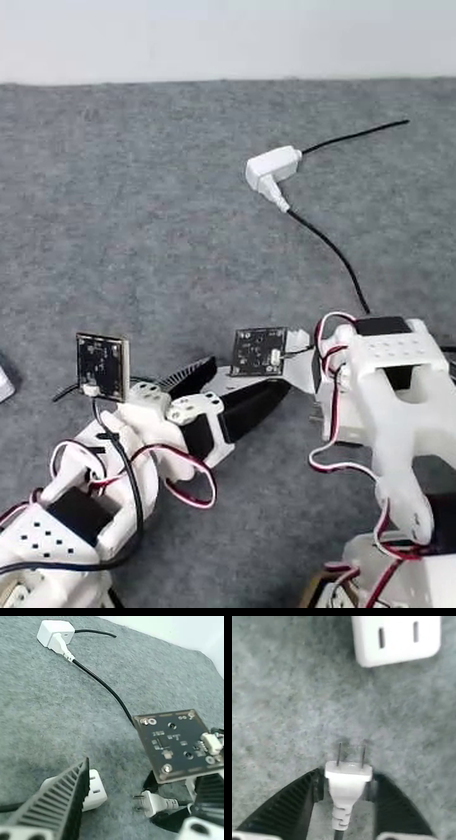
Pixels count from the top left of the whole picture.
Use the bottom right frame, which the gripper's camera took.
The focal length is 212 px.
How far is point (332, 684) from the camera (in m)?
0.101
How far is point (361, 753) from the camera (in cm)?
11.8
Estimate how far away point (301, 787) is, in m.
0.104
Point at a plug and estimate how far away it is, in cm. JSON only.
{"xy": [347, 789], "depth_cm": 11.0}
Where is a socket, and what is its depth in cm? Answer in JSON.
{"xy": [396, 639], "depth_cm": 7.3}
